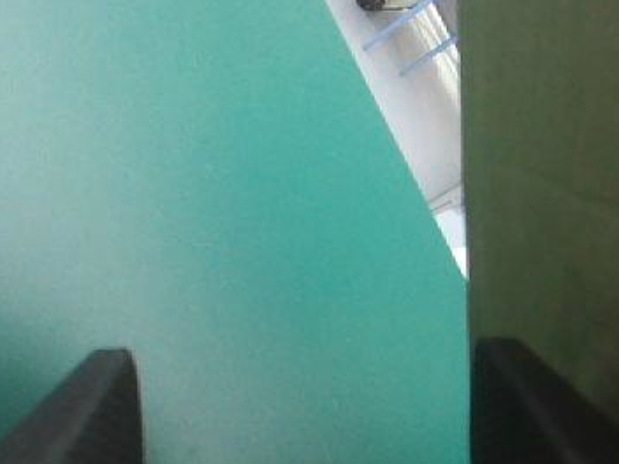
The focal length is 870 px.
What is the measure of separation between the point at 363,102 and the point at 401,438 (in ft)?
1.07

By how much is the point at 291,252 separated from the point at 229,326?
0.10m

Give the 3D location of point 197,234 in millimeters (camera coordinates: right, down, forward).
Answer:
(-61, 1, 478)

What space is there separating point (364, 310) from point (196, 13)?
236 millimetres

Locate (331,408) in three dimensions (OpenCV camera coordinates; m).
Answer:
(0.013, 0.102, 0.510)

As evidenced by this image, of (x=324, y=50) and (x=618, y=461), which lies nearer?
(x=618, y=461)

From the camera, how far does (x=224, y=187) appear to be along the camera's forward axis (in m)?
0.52

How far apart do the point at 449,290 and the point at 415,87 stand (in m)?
2.91

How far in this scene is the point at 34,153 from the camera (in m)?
0.40

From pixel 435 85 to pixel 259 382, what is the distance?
11.197 feet

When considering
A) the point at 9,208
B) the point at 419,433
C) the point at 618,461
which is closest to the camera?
the point at 618,461

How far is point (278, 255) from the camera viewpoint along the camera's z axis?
1.766 feet

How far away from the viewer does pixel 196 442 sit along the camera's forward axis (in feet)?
1.34

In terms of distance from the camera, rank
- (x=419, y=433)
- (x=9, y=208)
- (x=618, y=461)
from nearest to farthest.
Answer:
1. (x=618, y=461)
2. (x=9, y=208)
3. (x=419, y=433)

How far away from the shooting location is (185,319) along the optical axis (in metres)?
0.44

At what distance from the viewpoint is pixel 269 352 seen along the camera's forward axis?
486 millimetres

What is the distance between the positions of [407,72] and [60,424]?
352.8 centimetres

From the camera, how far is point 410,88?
349.6cm

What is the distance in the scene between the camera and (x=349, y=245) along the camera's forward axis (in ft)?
2.05

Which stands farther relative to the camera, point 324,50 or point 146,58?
point 324,50

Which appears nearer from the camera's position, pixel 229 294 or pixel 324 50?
pixel 229 294

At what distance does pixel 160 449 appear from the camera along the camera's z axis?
15.36 inches

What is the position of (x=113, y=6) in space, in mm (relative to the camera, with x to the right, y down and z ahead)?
(-117, -135, 509)
